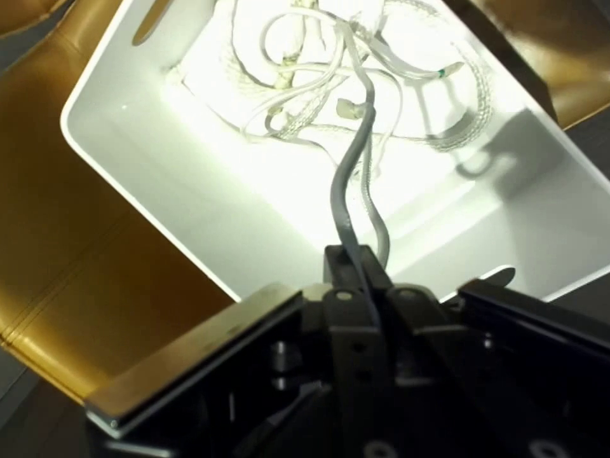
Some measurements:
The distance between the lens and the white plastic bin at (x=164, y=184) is 45.3 cm.
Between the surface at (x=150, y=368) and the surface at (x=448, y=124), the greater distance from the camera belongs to the surface at (x=448, y=124).
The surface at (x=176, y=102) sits 51.5 cm from the camera.
